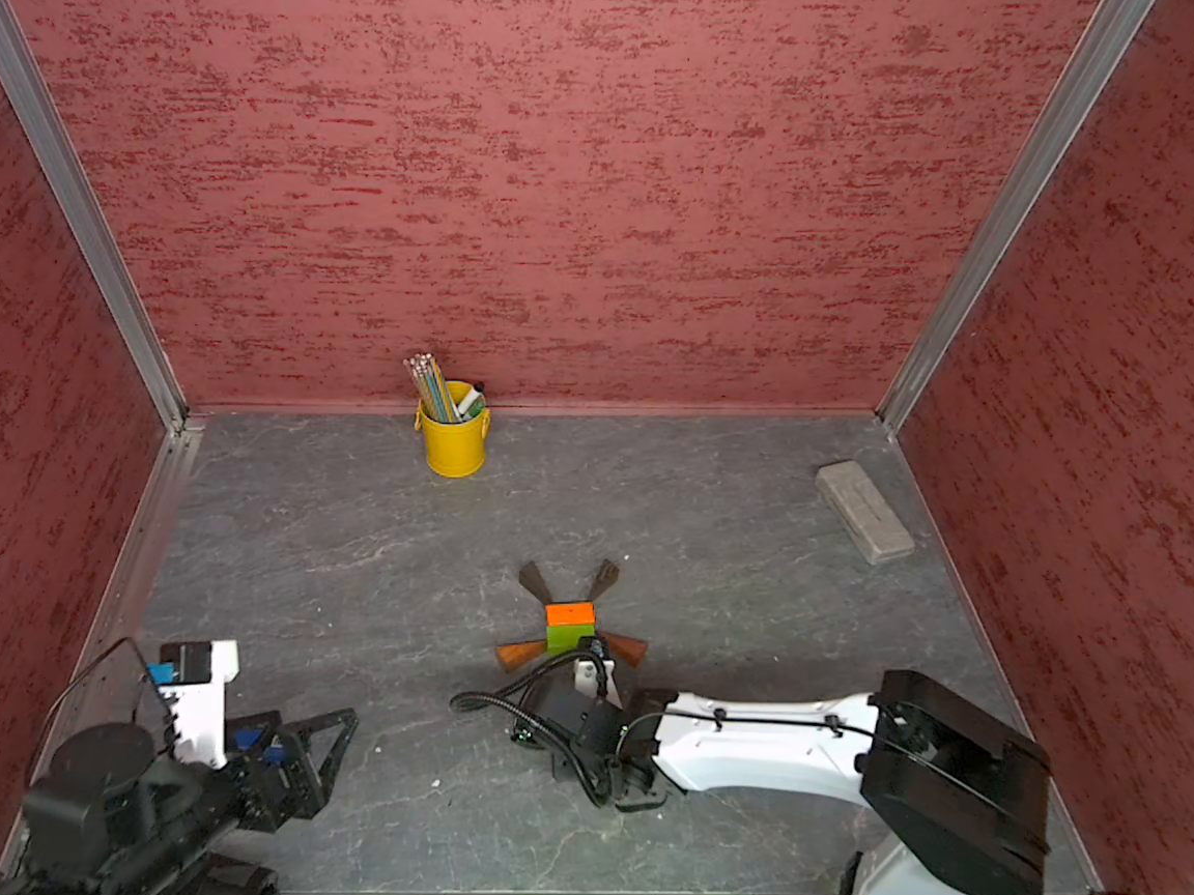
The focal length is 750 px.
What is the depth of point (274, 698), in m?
0.93
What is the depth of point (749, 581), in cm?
104.0
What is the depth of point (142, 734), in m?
0.47
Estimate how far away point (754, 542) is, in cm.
108.1
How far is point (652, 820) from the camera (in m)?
0.84
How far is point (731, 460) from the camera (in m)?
1.18
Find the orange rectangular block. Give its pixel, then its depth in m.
(558, 613), 0.970 m
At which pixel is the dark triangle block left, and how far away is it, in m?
(531, 575), 1.013 m
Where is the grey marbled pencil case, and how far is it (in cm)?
(855, 500), 108.6 cm
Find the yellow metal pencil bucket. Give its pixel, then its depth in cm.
(455, 450), 111.9 cm
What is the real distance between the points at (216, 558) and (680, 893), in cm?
72.3
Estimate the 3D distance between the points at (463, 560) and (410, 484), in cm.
16.5
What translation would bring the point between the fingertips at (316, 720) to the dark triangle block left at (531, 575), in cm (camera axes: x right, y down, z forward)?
19.7, -7.7, 37.6
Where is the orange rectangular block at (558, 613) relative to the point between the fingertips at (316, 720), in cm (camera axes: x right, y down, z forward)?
23.0, -3.3, 33.2
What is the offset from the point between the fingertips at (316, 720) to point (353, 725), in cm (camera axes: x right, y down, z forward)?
3.8, -0.6, -3.2
